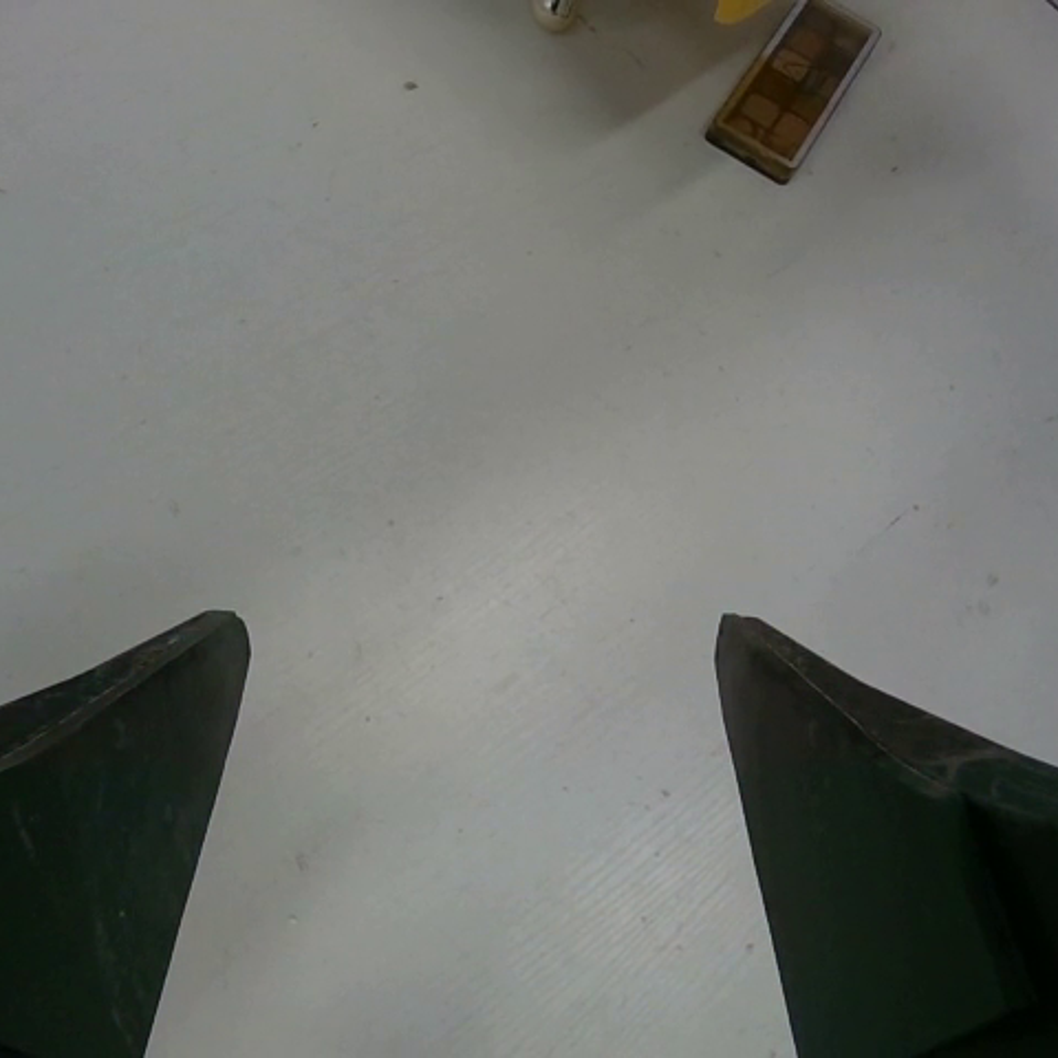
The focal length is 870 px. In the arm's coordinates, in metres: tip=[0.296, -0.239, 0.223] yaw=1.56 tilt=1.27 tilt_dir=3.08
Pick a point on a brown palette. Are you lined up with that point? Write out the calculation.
Brown palette: at (776, 111)
Where the gripper would land if lowered vertically: (412, 771)
Gap right in the image ~ 0.179 m
Gap up in the image ~ 0.349 m
Image right, in the arm's axes = (cos(yaw), sin(yaw)) = (cos(1.56), sin(1.56)) = (0.011, 1.000)
Image up, in the arm's axes = (-sin(yaw), cos(yaw)) = (-1.000, 0.011)
Move = gap right * image right + gap up * image up = 0.179 * (0.011, 1.000) + 0.349 * (-1.000, 0.011) = (-0.347, 0.183) m
Target = tip + move = (0.296, -0.239) + (-0.347, 0.183) = (-0.051, -0.056) m
Distance to move = sqrt((-0.347)**2 + 0.183**2) = 0.392 m
Lined up (within 0.02 m)? 0.392 >= 0.02, so no
